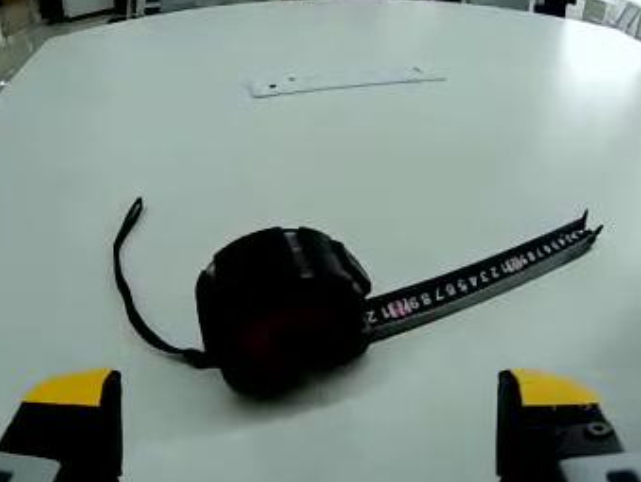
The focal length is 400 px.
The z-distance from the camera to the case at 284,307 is 17cm.
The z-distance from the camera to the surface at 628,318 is 24cm.
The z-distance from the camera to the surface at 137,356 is 22cm.
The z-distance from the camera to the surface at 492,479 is 17cm.
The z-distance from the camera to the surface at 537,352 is 23cm.
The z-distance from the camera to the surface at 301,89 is 49cm.
